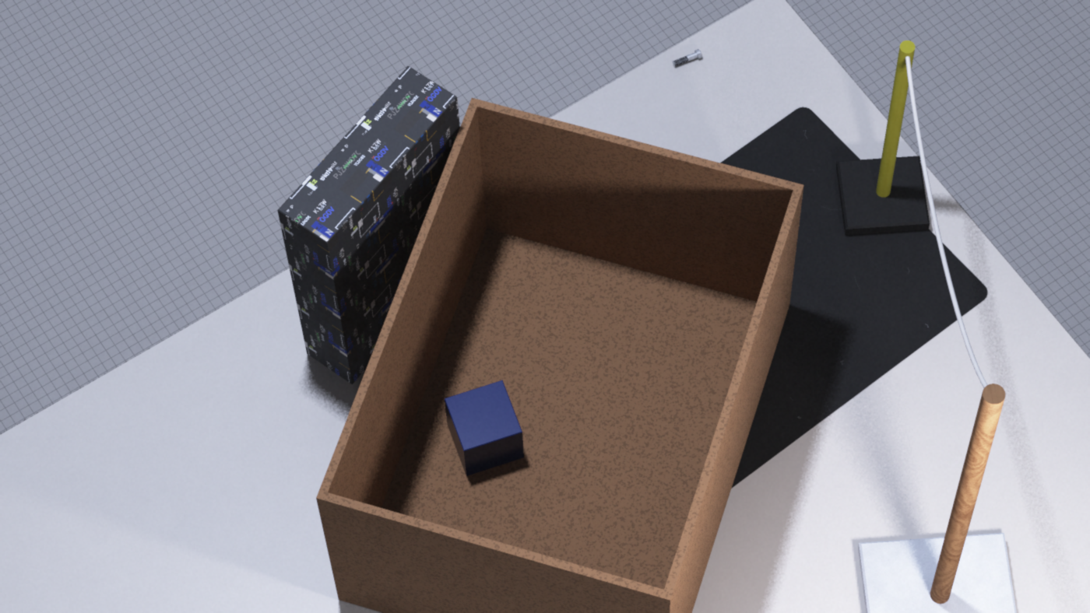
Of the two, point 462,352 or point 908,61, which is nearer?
point 908,61

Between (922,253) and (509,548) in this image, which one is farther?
(922,253)

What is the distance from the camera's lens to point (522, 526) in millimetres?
2563

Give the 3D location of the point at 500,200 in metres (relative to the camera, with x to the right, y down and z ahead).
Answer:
(-0.041, -0.098, 2.648)

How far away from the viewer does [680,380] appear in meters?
2.63

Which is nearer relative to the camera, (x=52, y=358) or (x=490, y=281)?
(x=490, y=281)

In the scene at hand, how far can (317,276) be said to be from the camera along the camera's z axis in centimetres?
247.6

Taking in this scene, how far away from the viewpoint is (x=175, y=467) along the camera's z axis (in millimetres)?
2600

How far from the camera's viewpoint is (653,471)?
2.58 meters

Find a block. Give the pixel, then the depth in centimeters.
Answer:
(484,428), 254.8 centimeters

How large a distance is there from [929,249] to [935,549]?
310mm

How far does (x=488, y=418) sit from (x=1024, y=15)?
57.25 inches

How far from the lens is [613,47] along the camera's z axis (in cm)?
373.9

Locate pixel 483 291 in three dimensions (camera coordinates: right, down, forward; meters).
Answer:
(-0.057, -0.014, 2.674)

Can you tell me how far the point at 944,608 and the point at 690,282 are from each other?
1.285 ft

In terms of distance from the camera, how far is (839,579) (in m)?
2.54

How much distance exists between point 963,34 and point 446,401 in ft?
4.61

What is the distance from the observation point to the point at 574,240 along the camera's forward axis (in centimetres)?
267.1
